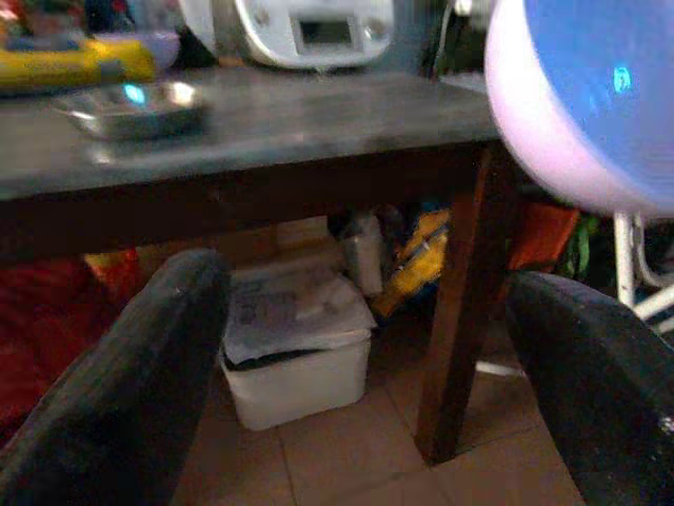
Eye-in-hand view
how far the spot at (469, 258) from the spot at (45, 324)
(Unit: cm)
58.1 centimetres.
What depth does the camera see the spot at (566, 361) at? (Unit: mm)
78 millimetres.
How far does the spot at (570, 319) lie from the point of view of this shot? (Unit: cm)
7.7 centimetres.
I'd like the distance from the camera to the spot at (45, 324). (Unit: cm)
57.9 centimetres.
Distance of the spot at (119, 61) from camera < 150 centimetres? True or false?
True.
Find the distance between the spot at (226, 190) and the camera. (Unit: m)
0.396 metres.
